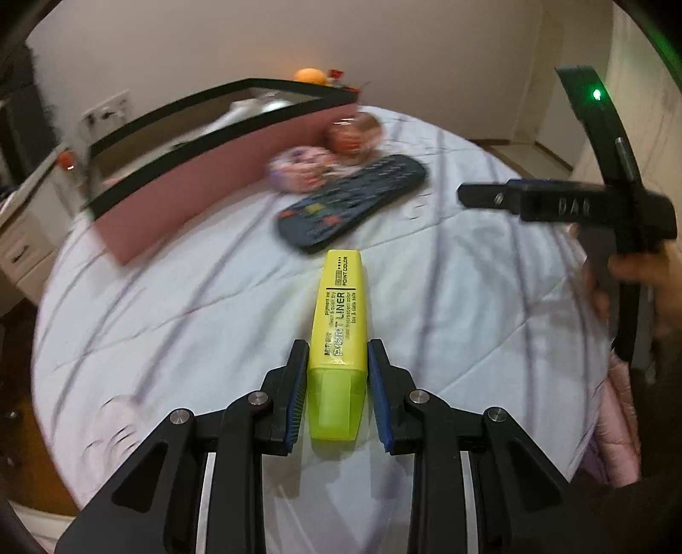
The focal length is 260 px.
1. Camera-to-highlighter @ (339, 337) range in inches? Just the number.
4.3
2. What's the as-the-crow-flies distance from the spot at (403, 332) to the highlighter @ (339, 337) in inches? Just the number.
1.5
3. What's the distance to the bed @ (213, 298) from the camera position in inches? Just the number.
5.4
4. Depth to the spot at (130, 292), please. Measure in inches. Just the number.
5.4
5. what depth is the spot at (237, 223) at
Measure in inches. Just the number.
7.0
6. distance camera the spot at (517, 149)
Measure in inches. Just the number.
86.2
